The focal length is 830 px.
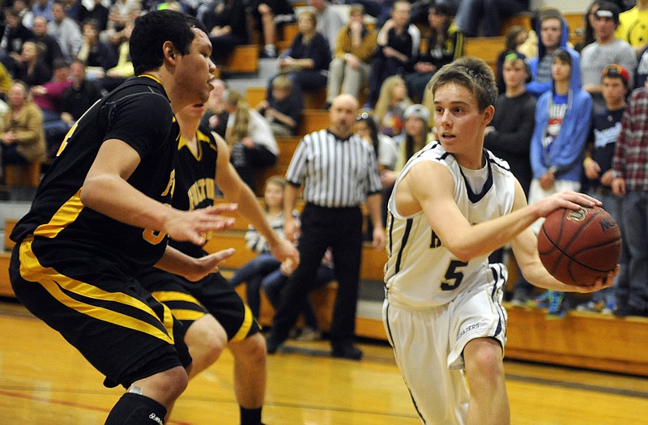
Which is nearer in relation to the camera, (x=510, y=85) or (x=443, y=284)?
(x=443, y=284)

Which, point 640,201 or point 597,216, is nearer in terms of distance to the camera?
point 597,216

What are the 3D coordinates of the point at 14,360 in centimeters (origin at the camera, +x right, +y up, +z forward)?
(-253, -121, 677)

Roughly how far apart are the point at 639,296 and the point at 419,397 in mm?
3511

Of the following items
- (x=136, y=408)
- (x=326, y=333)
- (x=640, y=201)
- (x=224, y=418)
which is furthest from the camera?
(x=326, y=333)

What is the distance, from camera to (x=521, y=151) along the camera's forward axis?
6.98m

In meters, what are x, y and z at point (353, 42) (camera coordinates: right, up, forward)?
(0.37, 2.11, 10.28)

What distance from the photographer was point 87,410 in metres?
5.29

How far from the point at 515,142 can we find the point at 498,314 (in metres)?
3.74

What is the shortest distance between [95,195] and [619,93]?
206 inches

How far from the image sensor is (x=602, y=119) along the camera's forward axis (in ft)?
22.2

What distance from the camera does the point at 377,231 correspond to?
7.41 metres

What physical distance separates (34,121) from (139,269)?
26.1ft

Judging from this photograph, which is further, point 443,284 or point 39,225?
point 443,284

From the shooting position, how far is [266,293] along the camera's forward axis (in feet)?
25.9

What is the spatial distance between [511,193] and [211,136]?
1624mm

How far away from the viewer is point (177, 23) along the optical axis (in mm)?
3027

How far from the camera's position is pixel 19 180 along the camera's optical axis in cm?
1082

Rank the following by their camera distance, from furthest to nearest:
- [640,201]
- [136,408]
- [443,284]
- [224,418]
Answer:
[640,201] > [224,418] > [443,284] > [136,408]

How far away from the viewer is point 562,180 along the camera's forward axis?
682 cm

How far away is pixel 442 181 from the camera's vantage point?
3273mm

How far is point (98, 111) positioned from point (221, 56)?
9.79m

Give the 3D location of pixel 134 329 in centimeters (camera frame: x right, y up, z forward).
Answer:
(-64, -40, 280)
